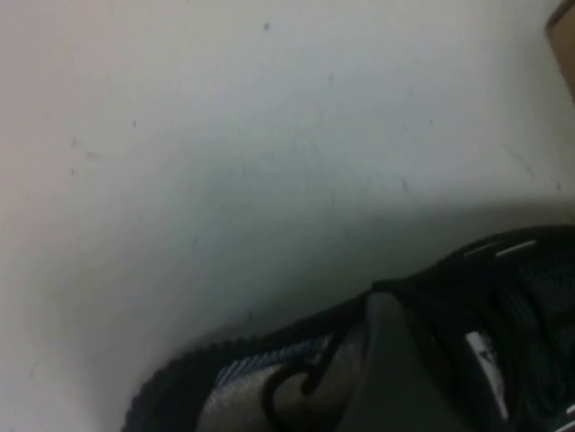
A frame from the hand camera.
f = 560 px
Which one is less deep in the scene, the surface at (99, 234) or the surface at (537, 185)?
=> The surface at (99, 234).
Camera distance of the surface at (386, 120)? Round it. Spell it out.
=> Thirty-two centimetres.
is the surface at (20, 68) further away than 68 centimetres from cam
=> No.
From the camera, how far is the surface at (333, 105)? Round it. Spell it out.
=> Thirty-two centimetres.
